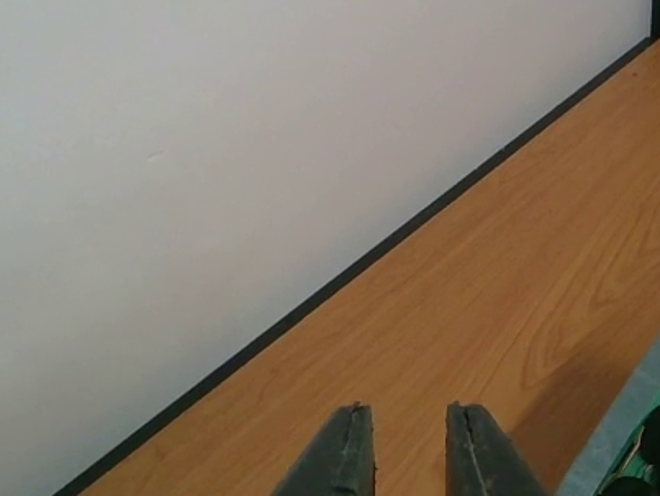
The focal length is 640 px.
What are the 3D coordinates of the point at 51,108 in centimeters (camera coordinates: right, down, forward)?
(-17.0, -8.6, 40.7)

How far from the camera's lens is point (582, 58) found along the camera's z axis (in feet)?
2.504

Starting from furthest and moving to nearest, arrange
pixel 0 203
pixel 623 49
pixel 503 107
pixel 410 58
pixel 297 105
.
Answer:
pixel 623 49
pixel 503 107
pixel 410 58
pixel 297 105
pixel 0 203

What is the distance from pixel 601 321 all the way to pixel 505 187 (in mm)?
202

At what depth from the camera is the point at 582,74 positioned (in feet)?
2.550

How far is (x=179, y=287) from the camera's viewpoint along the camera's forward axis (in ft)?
1.694

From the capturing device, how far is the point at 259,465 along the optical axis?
47.7 cm

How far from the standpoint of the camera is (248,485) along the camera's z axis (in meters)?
0.466

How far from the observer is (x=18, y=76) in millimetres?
390

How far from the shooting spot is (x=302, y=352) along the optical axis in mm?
548

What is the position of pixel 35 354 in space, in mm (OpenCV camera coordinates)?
(-200, 72, 464)

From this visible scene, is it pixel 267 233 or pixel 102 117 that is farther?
pixel 267 233

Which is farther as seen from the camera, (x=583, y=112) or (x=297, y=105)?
(x=583, y=112)

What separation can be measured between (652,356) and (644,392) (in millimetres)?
26

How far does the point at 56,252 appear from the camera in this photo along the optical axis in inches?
17.53

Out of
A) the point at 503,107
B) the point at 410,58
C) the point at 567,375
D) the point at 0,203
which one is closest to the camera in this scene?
the point at 0,203

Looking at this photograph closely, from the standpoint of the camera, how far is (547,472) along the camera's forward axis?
41.1cm

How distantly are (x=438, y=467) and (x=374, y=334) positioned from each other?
0.442 ft

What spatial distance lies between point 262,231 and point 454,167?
0.241m

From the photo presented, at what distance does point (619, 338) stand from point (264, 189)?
0.304m

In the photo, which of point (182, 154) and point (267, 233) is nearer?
point (182, 154)

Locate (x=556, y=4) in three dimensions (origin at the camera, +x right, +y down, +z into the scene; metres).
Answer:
(0.256, -0.277, 0.689)

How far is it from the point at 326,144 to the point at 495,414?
0.262 meters
